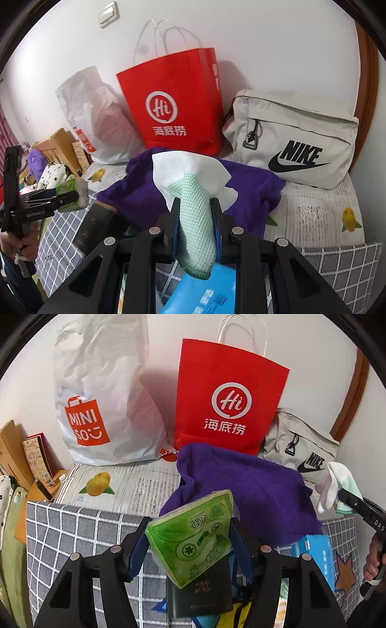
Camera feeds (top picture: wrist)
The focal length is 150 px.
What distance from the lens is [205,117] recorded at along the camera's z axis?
309 millimetres

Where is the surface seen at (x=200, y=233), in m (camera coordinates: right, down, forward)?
(0.003, 0.041, 0.081)

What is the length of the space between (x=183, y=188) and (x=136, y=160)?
310mm

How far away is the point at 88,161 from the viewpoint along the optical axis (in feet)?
2.431

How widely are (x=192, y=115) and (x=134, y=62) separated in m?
0.292

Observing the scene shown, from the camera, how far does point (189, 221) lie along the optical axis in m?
0.089

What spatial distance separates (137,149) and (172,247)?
434 mm

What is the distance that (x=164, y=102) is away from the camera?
0.311 m

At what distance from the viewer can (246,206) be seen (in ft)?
0.884

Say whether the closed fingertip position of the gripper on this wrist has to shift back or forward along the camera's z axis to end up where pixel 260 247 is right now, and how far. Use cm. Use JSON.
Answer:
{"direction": "back", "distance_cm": 6.4}

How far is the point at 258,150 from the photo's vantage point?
288 millimetres

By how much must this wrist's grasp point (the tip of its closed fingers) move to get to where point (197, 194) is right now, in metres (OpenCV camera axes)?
(-0.001, -0.015, -0.024)

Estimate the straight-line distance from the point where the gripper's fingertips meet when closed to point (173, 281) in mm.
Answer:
176

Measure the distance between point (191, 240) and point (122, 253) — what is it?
0.040m

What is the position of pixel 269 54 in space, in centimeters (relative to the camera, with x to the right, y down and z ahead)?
(18.8, -28.1, 26.6)

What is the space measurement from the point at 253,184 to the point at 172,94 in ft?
0.844

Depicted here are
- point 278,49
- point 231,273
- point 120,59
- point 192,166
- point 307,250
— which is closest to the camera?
point 192,166

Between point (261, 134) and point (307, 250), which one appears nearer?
point (307, 250)

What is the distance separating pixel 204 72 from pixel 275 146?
8.01 inches

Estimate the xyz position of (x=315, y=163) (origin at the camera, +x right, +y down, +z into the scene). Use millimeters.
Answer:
(244, -3, 234)

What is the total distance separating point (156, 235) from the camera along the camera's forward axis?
0.237 ft

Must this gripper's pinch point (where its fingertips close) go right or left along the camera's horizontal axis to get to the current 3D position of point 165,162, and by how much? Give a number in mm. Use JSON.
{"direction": "left", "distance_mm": 30}

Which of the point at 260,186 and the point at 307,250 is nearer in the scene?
the point at 307,250

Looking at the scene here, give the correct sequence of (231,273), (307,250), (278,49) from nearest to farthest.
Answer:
(231,273), (307,250), (278,49)

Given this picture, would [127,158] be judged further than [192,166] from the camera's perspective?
Yes

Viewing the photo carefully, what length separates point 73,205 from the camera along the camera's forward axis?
0.183 metres

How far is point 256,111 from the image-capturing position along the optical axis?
27.4cm
